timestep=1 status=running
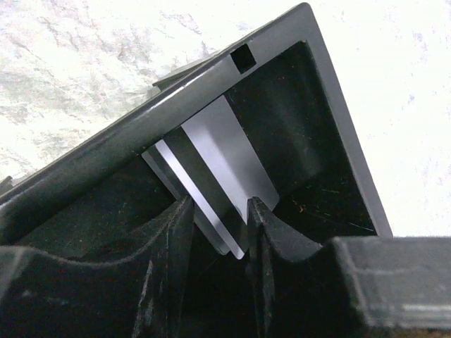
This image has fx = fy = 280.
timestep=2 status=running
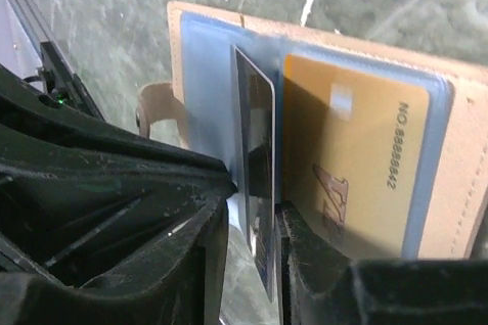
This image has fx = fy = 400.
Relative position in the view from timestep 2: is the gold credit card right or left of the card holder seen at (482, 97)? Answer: Left.
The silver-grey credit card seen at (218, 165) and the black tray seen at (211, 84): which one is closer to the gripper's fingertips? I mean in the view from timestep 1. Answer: The silver-grey credit card.
